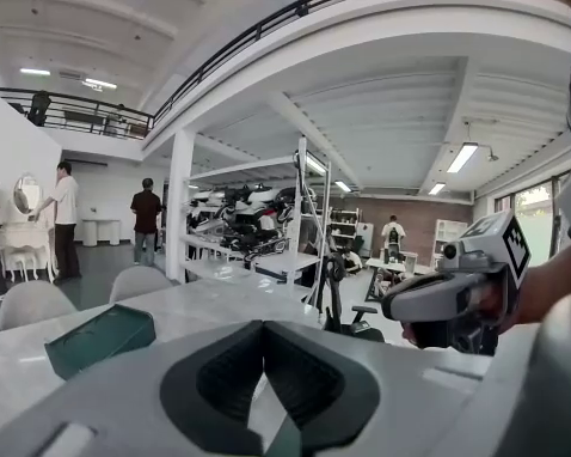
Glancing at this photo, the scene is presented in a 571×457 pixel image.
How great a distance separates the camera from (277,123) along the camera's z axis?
9.329 ft

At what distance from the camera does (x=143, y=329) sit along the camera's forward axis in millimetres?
346

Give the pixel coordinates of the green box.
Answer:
(100, 339)

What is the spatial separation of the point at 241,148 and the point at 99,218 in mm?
4773

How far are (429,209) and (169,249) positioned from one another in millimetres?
6842

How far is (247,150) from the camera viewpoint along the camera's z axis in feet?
13.321

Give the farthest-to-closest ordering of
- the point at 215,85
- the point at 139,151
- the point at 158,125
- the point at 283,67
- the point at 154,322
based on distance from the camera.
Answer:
the point at 139,151 → the point at 158,125 → the point at 215,85 → the point at 283,67 → the point at 154,322

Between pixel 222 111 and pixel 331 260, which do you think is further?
pixel 222 111

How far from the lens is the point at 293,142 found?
11.793ft

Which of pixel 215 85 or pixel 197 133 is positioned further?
pixel 197 133

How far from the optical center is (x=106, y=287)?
1.861m

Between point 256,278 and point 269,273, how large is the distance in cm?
30.1

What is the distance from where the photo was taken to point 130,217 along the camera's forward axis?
463.1cm

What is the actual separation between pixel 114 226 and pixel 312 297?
6029mm

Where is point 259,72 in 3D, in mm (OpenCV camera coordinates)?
(-209, -1545, 1451)

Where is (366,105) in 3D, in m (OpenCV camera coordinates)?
(1.114, -1.630, 2.096)

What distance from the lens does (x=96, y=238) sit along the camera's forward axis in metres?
3.600

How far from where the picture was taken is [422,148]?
2908 mm
